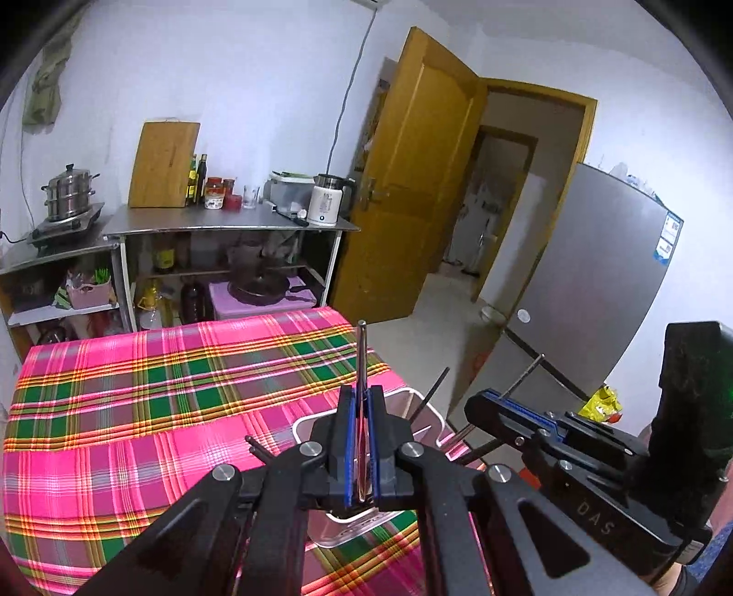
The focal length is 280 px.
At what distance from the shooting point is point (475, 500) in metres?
0.06

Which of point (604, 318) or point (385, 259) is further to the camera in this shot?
point (385, 259)

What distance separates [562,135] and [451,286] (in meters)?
2.22

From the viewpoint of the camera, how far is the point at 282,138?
1.27 metres

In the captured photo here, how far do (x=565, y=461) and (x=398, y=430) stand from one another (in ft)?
0.25

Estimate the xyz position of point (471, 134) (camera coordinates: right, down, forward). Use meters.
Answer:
(0.745, -1.282, 1.525)

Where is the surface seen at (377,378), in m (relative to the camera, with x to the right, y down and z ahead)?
(0.026, 0.107, 0.516)

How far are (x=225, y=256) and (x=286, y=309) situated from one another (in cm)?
46.3

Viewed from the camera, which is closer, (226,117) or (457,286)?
(226,117)

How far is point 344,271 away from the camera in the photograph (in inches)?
63.98

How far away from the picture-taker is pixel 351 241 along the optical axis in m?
1.51

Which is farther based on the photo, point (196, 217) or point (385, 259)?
point (385, 259)

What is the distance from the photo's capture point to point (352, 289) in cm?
172.4

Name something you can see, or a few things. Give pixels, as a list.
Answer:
- dark chopstick (361, 353)

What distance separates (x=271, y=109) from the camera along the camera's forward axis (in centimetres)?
113.5

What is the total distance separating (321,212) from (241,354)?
3.055 ft

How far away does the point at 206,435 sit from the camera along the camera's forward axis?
1.038 feet

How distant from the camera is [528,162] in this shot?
217.0 centimetres
